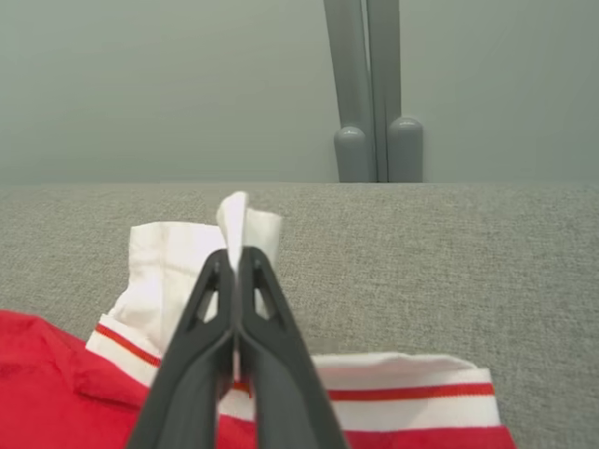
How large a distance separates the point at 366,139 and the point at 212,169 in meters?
0.203

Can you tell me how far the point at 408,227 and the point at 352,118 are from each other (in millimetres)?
298

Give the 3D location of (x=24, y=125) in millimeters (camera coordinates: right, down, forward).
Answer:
(-384, -140, 590)

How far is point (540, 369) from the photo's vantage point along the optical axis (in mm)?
179

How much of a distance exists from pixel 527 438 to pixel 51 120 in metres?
0.623

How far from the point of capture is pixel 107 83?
0.535m

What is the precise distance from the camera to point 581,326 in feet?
0.625

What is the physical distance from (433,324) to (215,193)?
0.166m

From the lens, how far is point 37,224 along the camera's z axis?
294mm

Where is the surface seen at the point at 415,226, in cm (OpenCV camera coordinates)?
(5.9, 0.1, 25.1)

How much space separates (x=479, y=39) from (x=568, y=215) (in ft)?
0.836

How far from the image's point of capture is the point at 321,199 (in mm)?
286

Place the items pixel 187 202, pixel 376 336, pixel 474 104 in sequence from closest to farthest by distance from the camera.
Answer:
pixel 376 336
pixel 187 202
pixel 474 104

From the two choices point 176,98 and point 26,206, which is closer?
point 26,206

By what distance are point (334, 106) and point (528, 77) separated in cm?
18.1

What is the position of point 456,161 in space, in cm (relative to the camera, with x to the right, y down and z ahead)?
(16.8, -6.9, 53.4)

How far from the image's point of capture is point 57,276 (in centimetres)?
24.6

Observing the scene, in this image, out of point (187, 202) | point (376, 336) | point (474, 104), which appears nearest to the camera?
point (376, 336)

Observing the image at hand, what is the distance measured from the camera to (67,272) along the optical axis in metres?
0.247

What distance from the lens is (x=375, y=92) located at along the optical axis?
1.654 feet

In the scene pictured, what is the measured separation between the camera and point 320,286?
21.8 cm

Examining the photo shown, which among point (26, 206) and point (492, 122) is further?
point (492, 122)

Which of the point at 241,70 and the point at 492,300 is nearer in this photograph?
the point at 492,300
